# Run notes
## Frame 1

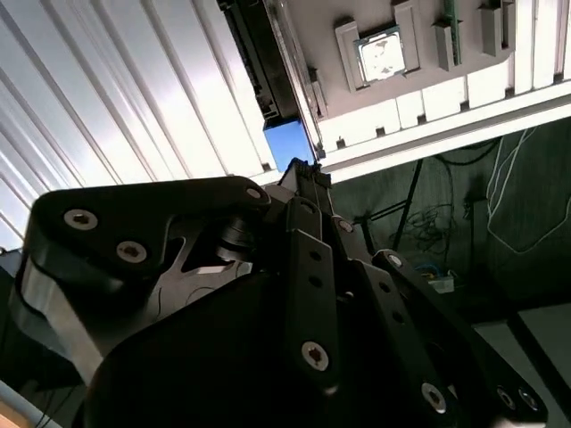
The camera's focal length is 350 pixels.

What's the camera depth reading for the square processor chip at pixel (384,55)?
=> 0.288 m
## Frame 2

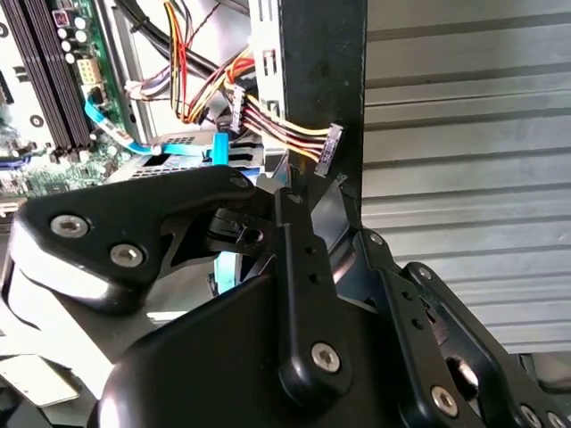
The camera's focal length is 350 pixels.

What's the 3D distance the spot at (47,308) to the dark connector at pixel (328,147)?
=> 0.130 m
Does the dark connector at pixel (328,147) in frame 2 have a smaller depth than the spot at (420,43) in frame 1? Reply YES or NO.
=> YES
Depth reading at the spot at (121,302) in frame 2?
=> 0.069 m
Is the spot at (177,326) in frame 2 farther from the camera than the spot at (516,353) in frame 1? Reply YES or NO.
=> NO
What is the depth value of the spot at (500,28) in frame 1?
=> 0.265 m
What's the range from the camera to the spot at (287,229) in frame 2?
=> 0.100 m
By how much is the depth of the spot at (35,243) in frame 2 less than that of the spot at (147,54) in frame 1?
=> 0.245 m
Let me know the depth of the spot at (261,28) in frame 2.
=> 0.155 m
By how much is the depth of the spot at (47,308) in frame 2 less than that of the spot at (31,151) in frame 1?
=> 0.296 m
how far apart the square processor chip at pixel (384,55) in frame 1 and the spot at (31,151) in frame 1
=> 0.360 m
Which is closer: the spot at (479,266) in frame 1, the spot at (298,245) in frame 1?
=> the spot at (298,245) in frame 1
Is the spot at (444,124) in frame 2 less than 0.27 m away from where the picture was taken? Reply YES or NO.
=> NO
